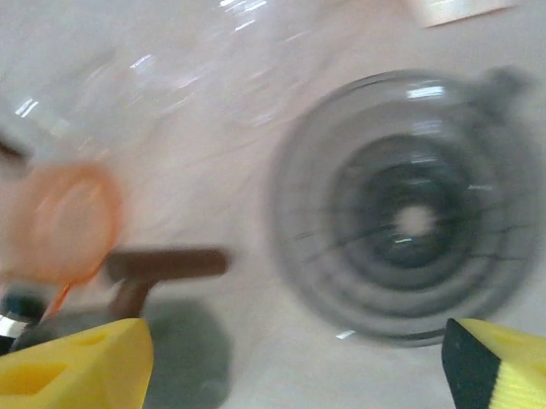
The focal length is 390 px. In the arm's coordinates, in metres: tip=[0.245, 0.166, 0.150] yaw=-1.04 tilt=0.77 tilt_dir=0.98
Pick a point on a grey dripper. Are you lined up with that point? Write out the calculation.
Grey dripper: pixel (410, 221)
Where the gripper would land if lowered straight down: (394, 303)
Offset right in the image: about 0.012 m
Offset up in the image: about 0.046 m
Image right, in the arm's axes = (cos(yaw), sin(yaw)) = (cos(-1.04), sin(-1.04)) = (0.506, -0.862)
Image up, in the arm's axes = (-sin(yaw), cos(yaw)) = (0.862, 0.506)
Move = offset right * image right + offset up * image up = 0.012 * (0.506, -0.862) + 0.046 * (0.862, 0.506) = (0.046, 0.013) m
Target = tip + move = (0.245, 0.166) + (0.046, 0.013) = (0.291, 0.179) m
Length of the move = sqrt(0.046^2 + 0.013^2) = 0.048 m
Lined up (within 0.02 m)? 0.048 >= 0.02, so no
